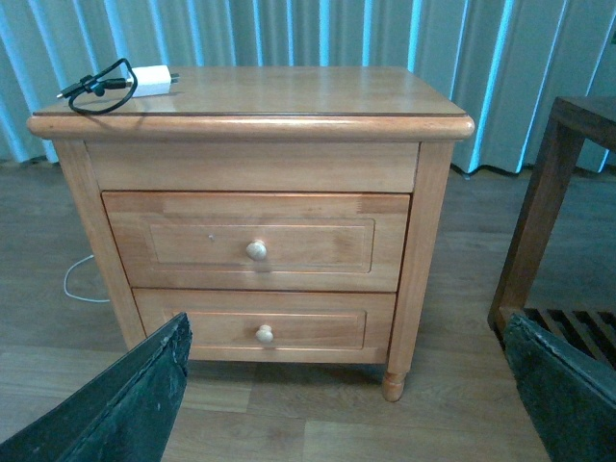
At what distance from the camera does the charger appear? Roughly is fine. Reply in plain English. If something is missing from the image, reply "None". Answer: I'd estimate 47 cm.
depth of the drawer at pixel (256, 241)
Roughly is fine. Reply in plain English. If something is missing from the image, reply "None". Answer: Depth: 49 cm.
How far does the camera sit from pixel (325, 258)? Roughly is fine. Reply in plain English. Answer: The depth is 50 cm.
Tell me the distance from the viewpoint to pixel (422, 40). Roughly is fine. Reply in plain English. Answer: Maybe 137 cm.
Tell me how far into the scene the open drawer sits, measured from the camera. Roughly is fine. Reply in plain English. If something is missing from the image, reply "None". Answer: None
